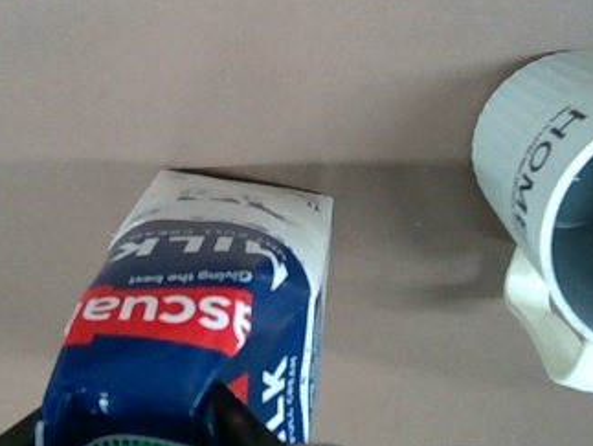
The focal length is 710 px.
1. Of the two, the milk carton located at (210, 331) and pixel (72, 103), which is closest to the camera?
The milk carton located at (210, 331)
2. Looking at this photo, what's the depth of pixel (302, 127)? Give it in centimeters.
30.0 centimetres
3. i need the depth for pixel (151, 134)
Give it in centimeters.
30.0 centimetres
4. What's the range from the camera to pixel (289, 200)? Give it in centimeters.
27.6 centimetres
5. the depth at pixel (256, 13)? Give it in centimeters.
28.2 centimetres
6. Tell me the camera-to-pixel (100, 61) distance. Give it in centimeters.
28.8 centimetres
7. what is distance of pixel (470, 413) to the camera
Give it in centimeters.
35.0 centimetres
